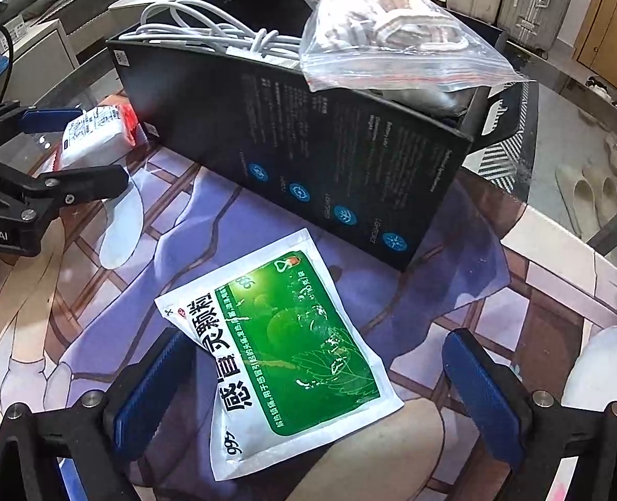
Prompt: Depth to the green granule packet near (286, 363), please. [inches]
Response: About 4.4 inches

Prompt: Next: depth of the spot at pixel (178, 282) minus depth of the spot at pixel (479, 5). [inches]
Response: About -38.7 inches

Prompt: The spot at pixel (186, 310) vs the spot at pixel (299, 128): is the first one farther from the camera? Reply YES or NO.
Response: YES

